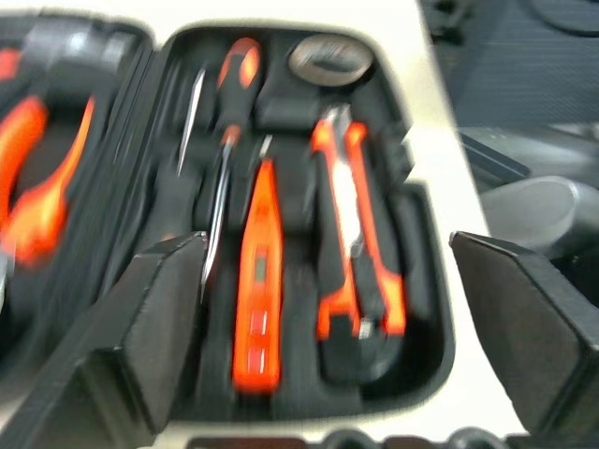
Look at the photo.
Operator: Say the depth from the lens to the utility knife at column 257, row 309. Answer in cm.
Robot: 14.2
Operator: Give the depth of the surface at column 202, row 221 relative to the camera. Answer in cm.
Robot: 16.6
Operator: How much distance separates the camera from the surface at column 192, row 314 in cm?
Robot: 9.0
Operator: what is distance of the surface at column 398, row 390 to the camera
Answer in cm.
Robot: 12.8
